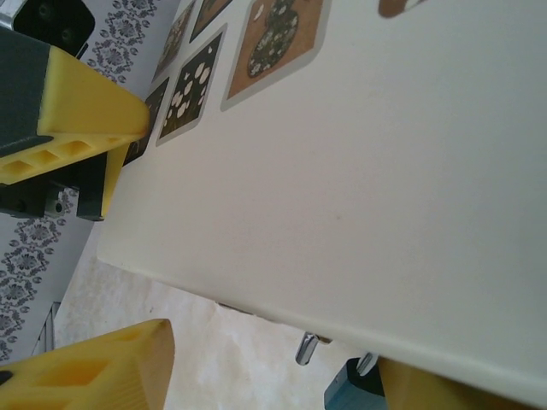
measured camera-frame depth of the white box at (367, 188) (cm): 4.4
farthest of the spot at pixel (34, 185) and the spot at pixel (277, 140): spot at pixel (34, 185)
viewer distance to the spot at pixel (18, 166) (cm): 12.8
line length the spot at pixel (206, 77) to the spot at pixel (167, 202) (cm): 4.3
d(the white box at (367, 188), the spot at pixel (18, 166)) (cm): 14.0
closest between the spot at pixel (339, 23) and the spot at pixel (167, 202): spot at pixel (339, 23)
